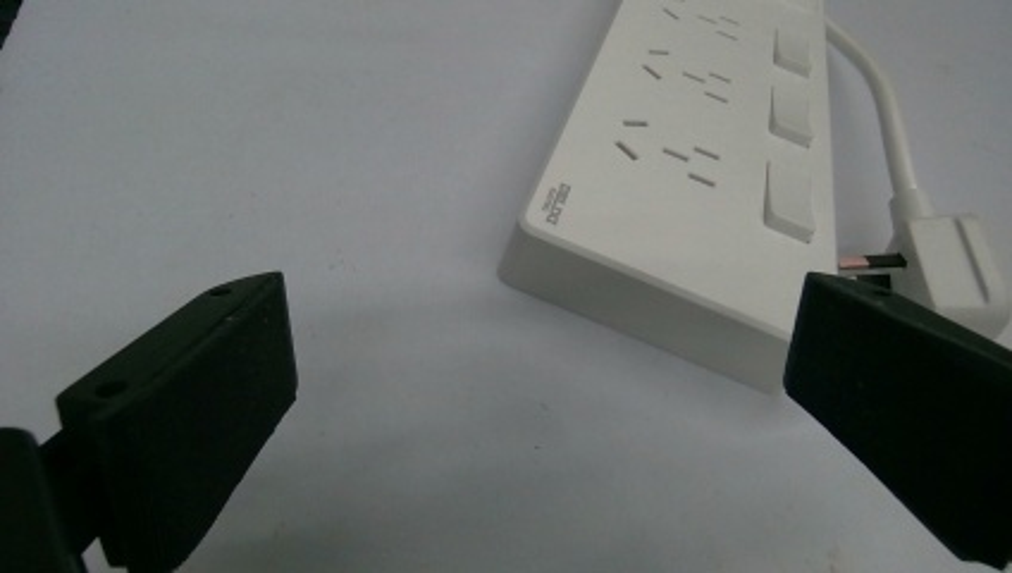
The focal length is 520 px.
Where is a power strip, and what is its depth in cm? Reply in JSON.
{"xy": [671, 235], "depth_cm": 13.7}
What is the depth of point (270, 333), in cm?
8.2
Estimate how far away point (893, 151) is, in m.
0.177
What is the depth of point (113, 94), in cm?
15.9
